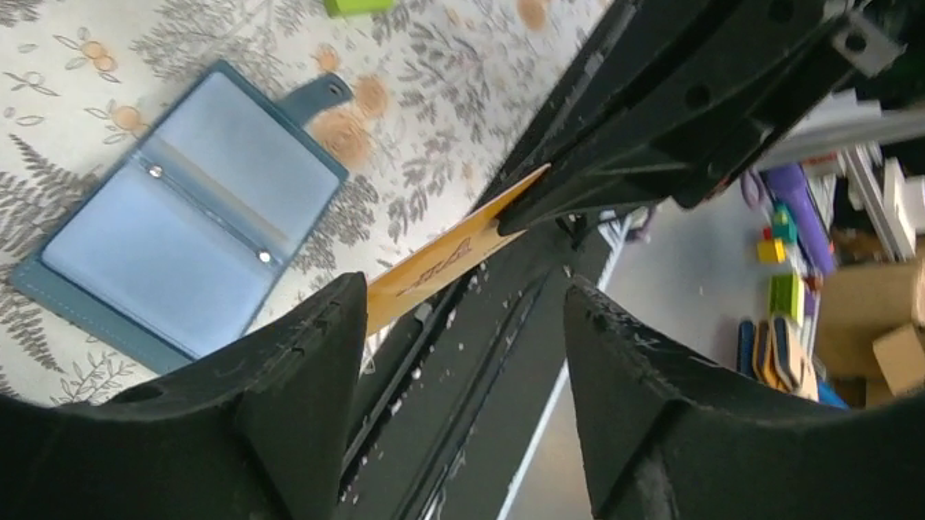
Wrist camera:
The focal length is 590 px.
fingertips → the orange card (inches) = 2.3
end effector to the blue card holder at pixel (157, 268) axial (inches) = 3.3
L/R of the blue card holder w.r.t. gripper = left
